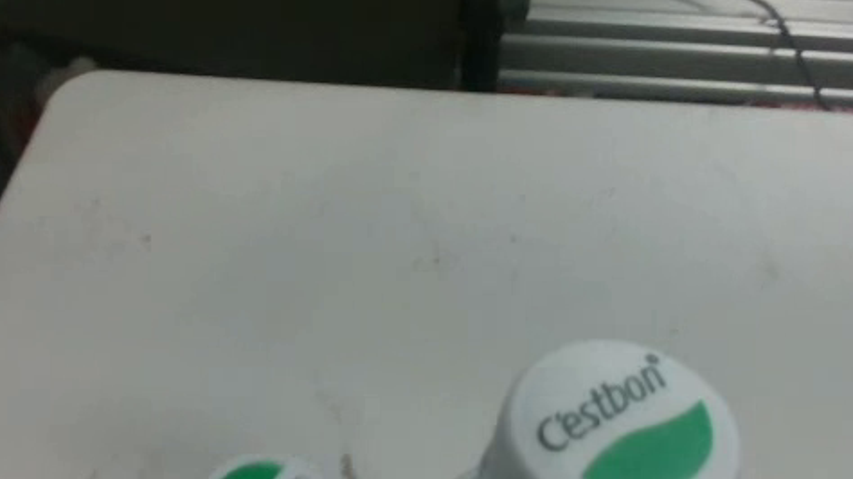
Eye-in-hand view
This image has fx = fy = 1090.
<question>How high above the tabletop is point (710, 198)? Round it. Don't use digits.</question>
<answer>Zero centimetres.</answer>
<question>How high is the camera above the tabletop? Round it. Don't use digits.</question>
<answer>Forty-one centimetres.</answer>
